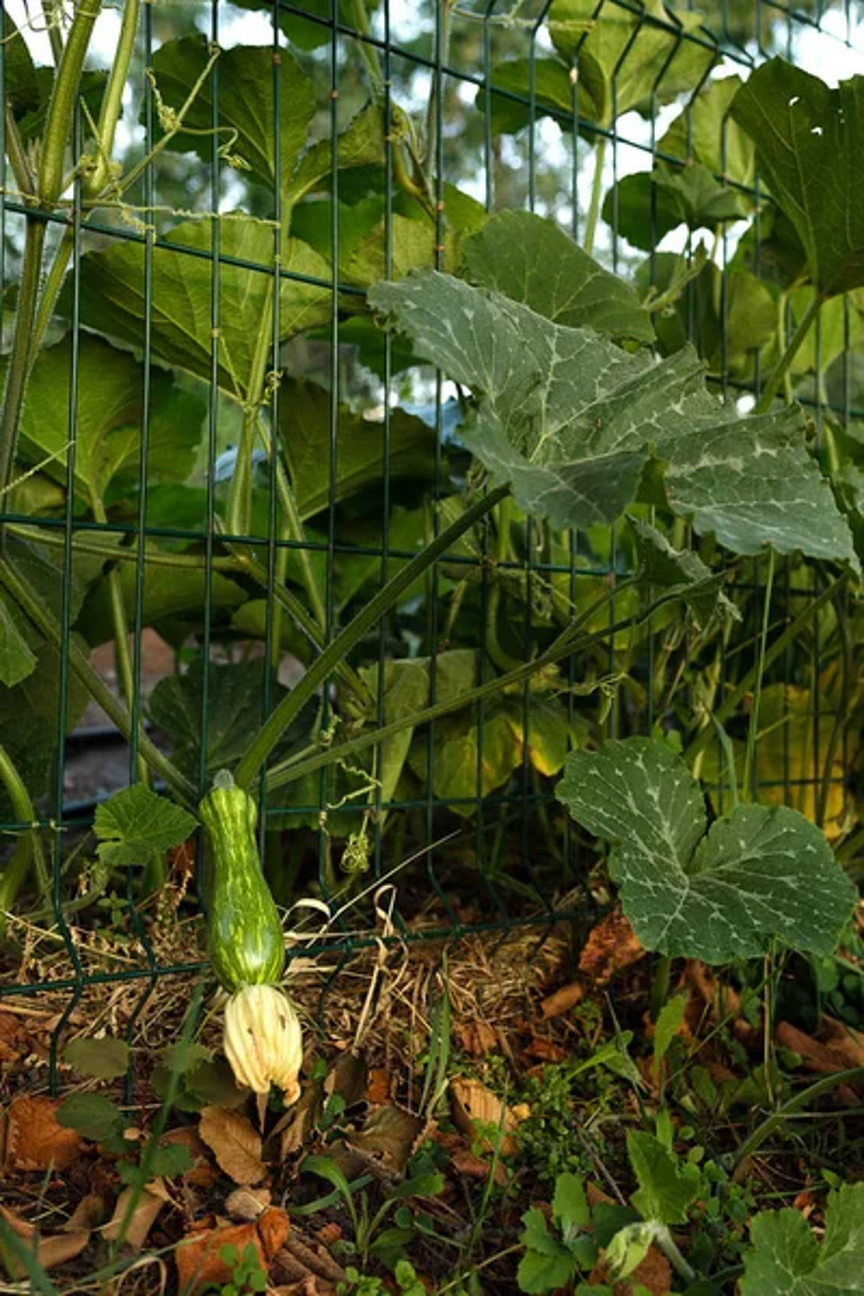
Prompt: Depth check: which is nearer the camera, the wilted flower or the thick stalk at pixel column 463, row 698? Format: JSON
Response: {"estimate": "wilted flower"}

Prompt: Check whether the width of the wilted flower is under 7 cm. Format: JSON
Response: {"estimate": true}

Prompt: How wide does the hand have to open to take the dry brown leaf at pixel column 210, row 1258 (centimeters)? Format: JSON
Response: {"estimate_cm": 3}

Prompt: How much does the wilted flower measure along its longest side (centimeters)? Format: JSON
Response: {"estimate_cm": 7}

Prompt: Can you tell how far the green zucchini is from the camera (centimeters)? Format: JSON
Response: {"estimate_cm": 117}

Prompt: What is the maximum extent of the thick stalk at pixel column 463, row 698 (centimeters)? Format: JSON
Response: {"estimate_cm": 33}

